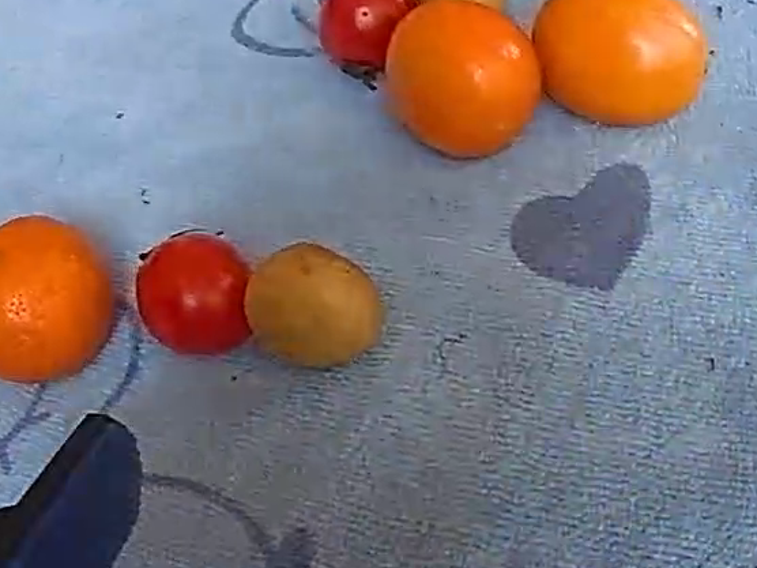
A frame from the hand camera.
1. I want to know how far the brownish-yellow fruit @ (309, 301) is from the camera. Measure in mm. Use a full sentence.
The brownish-yellow fruit @ (309, 301) sits 162 millimetres from the camera.
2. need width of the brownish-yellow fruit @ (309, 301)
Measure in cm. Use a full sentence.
To fit around the brownish-yellow fruit @ (309, 301), the fingers should spread 2.8 centimetres.
